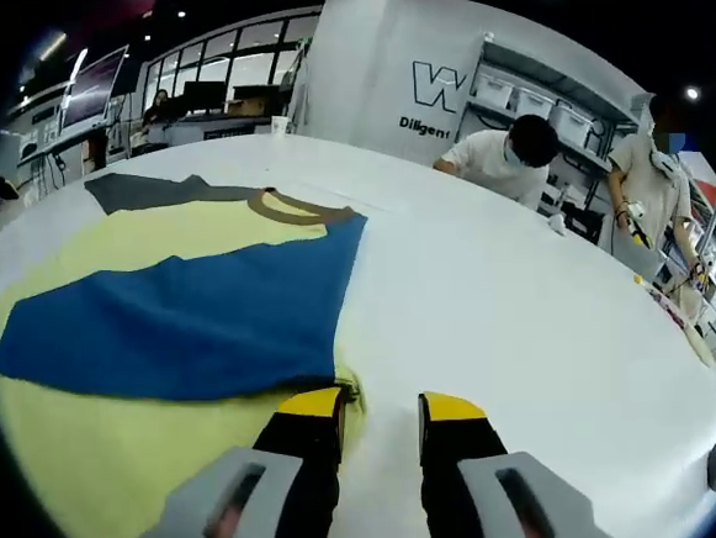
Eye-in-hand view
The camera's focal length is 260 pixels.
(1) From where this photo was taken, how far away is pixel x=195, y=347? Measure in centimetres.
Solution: Its depth is about 11.9 cm.
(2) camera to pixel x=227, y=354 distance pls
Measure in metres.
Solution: 0.122 m.
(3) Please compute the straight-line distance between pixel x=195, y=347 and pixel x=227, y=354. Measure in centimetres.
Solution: I get 2.0 cm.
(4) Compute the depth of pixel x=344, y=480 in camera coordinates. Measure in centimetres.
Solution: About 8.6 cm.
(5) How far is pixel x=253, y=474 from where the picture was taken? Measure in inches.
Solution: About 2.0 in.
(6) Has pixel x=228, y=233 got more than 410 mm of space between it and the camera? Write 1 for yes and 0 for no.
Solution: 0
